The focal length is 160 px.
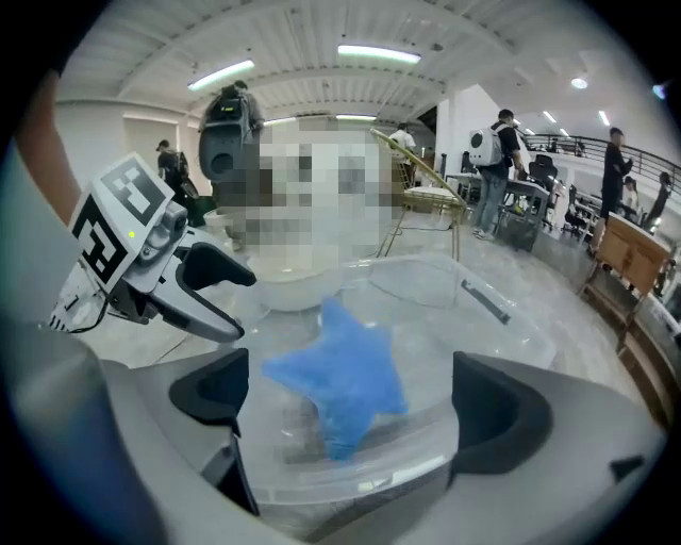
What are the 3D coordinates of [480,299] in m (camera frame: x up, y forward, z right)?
(-0.075, 0.357, 0.362)

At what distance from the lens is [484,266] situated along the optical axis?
1.046 metres

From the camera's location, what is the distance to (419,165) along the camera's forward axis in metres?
0.410

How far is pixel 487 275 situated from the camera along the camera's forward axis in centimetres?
94.3

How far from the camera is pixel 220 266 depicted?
0.571ft

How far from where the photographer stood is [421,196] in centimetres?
56.2

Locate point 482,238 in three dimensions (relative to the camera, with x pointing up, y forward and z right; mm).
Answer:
(417, 1633, 1702)

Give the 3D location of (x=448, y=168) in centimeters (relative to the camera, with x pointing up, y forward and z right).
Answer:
(207.5, 255.3, 203.2)

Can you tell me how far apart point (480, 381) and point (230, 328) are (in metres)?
0.200

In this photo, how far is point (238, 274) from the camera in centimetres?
19.1

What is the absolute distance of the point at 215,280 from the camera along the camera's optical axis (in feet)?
0.592

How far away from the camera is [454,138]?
225.8 centimetres

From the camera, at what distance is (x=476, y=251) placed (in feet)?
4.245
